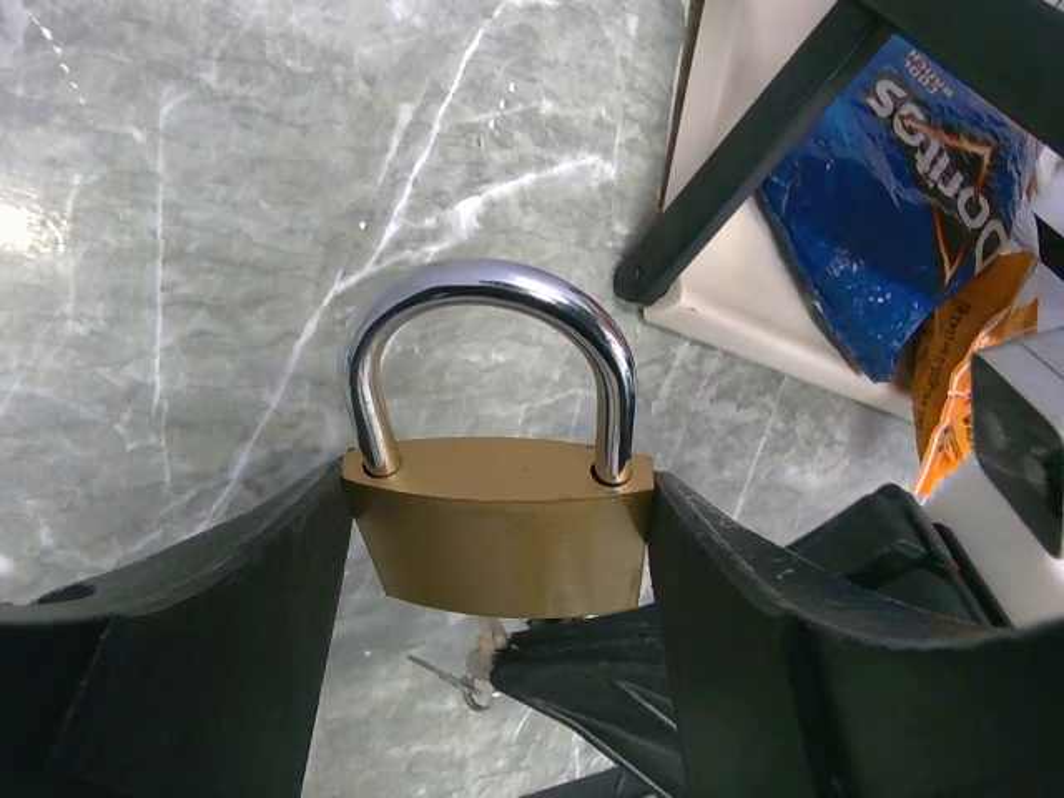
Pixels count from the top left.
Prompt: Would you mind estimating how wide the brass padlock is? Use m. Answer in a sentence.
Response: A grasp on the brass padlock requires a jaw opening of about 0.054 m.

